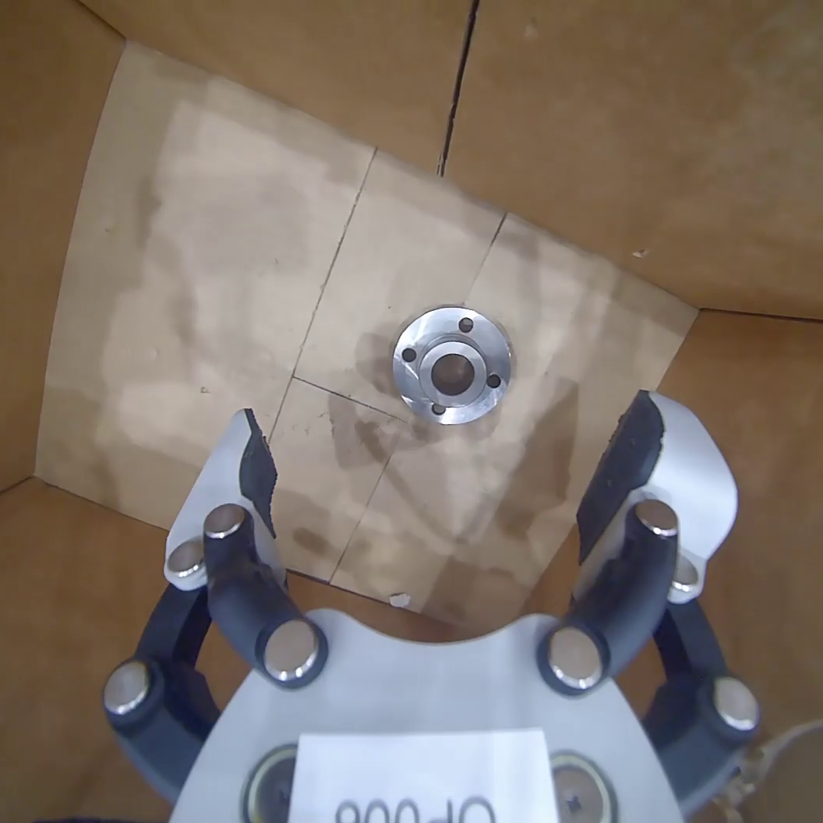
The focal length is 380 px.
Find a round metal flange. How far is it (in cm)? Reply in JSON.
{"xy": [451, 367], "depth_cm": 16.8}
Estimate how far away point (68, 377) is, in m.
0.17
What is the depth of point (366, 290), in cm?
16.6
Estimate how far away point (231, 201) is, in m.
0.15
